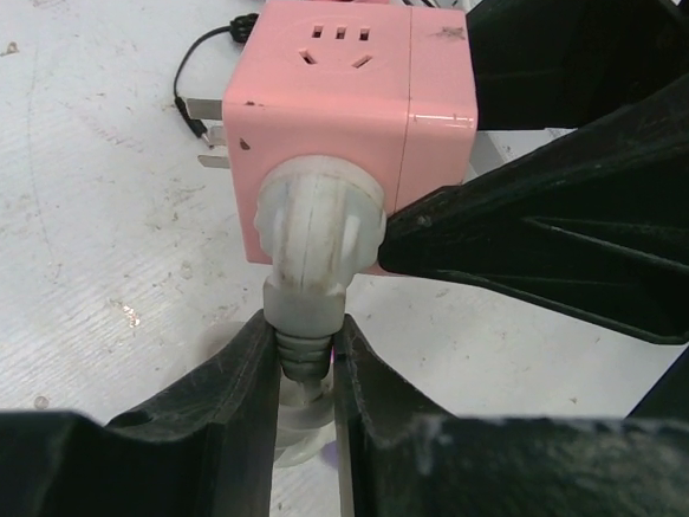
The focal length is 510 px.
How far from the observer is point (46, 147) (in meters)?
0.279

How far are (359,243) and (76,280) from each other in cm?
21.2

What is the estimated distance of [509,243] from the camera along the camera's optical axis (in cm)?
12.5

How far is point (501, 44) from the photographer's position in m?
0.165

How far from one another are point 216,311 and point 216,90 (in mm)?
140

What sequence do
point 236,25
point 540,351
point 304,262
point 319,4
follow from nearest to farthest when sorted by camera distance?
point 304,262, point 319,4, point 236,25, point 540,351

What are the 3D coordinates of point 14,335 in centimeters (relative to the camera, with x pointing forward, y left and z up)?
(25.5, 17.0, -4.0)

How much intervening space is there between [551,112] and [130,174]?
0.225 metres

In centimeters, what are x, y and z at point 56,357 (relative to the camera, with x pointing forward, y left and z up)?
(25.9, 15.1, -5.2)

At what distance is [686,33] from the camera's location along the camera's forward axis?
14.4 centimetres

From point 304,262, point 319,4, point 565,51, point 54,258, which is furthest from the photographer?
point 54,258

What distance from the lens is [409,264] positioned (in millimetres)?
135

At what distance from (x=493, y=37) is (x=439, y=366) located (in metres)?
0.222

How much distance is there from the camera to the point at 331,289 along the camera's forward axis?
0.117 m

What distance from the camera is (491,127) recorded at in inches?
7.33

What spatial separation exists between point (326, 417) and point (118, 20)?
286mm

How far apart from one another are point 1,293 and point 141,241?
7.4 centimetres

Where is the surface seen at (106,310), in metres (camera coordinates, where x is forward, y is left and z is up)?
(0.272, 0.129, -0.028)

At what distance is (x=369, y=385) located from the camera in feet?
0.296

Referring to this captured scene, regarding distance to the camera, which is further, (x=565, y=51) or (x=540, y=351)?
(x=540, y=351)

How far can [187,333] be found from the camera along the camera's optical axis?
28.5 cm

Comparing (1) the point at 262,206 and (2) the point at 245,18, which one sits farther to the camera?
(2) the point at 245,18

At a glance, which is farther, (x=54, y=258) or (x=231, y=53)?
(x=231, y=53)
